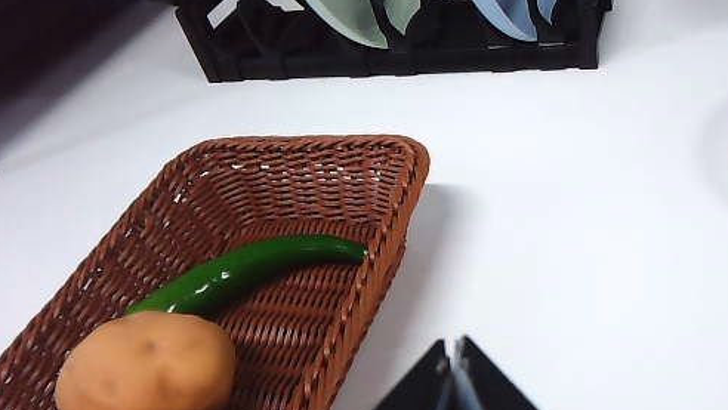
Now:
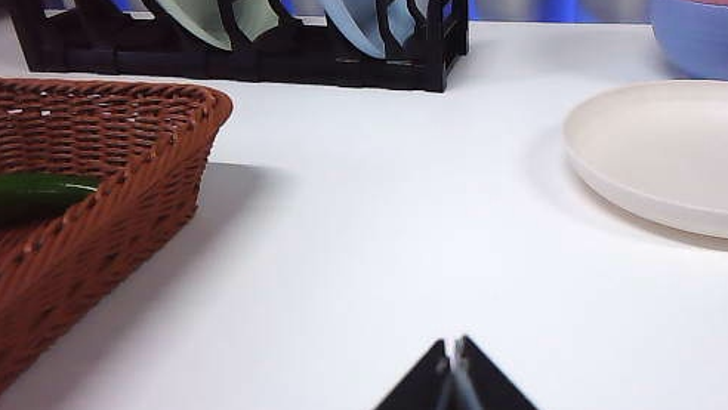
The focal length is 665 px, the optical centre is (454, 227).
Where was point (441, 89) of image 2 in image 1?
[595, 65]
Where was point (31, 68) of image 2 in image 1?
[210, 80]
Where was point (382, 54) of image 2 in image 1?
[533, 37]
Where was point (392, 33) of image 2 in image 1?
[540, 12]
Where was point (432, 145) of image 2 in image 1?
[600, 142]
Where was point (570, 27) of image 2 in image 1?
out of view
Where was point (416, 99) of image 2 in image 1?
[570, 78]
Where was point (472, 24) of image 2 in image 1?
out of view
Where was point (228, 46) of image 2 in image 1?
[385, 45]
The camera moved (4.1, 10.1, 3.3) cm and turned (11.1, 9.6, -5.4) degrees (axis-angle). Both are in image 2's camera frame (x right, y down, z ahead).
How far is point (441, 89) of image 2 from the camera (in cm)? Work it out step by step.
In image 1: (595, 65)
Lens distortion: small
Corrected for the turn = (595, 65) rotated by (-11.1, -9.6, 5.4) degrees = (487, 207)
Disparity in y = 207 - 89 = 118 px
Pixels from centre = 207 - 227 = -20 px
Depth = (focal length * move down - pixels from centre * move ahead) / disparity = (665 * 10.1 - (-20) * 3.3) / 118 = (6716.5 - (-66)) / 118 = 6782.5 / 118 = 57.5 cm
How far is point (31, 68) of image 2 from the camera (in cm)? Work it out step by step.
In image 1: (210, 80)
Lens distortion: small
Corrected for the turn = (210, 80) rotated by (-11.1, -9.6, 5.4) degrees = (93, 176)
Disparity in y = 176 - 68 = 108 px
Pixels from centre = 176 - 227 = -51 px
Depth = (focal length * move down - pixels from centre * move ahead) / disparity = (665 * 10.1 - (-51) * 3.3) / 108 = (6716.5 - (-168.3)) / 108 = 6884.8 / 108 = 63.7 cm
